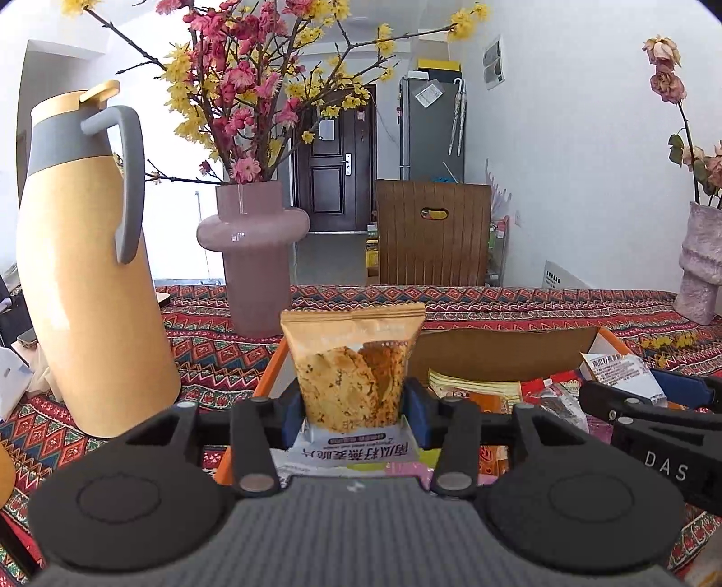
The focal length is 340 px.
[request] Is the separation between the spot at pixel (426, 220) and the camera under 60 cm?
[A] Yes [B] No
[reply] B
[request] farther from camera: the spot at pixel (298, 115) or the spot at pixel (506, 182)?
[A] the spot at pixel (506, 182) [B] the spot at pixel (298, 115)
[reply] A
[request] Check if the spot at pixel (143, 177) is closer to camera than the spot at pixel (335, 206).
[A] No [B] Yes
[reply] B
